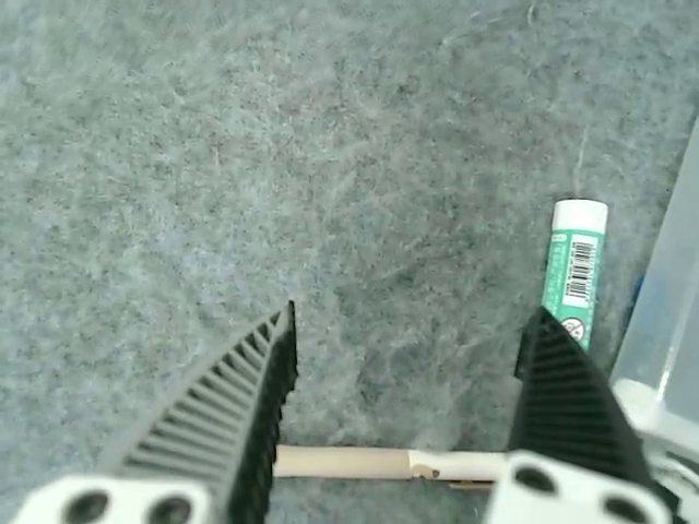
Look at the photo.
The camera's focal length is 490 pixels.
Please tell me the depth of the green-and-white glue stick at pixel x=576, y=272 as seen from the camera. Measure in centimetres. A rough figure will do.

20 cm

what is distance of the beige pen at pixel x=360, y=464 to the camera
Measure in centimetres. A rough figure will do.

19 cm

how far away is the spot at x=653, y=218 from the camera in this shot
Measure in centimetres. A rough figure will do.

22 cm

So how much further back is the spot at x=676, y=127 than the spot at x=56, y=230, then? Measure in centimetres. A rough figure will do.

4 cm

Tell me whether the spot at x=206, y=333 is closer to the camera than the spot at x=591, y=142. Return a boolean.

true

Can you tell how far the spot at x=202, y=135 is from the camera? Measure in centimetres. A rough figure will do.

19 cm

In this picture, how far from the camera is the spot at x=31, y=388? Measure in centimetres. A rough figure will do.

18 cm

